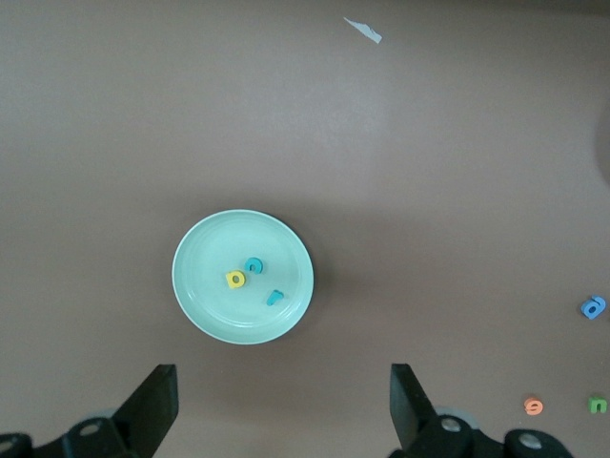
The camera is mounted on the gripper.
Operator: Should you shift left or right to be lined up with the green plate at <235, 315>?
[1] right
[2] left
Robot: [2] left
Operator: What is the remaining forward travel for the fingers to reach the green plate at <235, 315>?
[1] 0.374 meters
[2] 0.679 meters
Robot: [1] 0.374 meters
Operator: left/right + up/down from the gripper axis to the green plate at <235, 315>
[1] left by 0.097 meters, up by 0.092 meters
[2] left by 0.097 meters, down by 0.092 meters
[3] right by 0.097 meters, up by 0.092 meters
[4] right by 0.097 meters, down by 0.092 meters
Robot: [2] left by 0.097 meters, down by 0.092 meters
